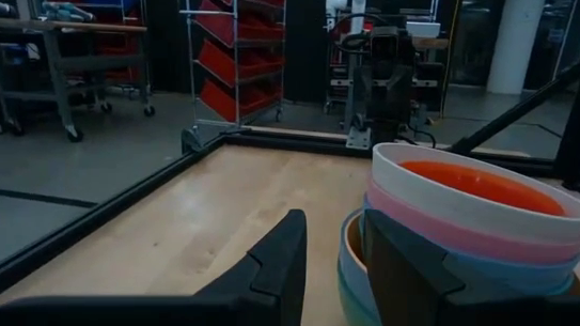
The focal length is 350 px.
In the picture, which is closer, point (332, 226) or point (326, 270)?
point (326, 270)

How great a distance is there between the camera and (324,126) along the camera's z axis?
11.221 feet

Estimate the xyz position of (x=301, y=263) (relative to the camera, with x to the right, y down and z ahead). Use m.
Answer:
(0.003, 0.024, 0.083)

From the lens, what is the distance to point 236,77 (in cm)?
299.4

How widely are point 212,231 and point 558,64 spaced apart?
21.504 ft

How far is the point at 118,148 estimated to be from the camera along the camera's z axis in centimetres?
302.1

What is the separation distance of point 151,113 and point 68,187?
1959 mm

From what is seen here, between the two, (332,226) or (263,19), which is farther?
(263,19)

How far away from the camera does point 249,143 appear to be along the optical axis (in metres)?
0.82

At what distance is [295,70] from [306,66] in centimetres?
13.1

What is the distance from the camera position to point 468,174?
0.31 meters

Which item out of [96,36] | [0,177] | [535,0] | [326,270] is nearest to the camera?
[326,270]

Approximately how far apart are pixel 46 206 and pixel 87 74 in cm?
228.5

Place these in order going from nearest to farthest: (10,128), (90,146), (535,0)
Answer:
(90,146) < (10,128) < (535,0)

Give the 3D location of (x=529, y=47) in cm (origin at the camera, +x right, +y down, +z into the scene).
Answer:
(358.2, -172.9, 496.5)

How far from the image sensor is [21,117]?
11.424 ft

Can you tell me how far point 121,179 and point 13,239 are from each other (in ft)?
2.59

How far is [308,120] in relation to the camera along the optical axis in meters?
3.64

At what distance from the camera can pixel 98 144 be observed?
3.10 m

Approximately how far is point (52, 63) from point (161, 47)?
5.465 feet

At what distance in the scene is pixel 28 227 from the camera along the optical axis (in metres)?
1.82

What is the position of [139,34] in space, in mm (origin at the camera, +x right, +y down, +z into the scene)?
(-1631, -1392, 3824)
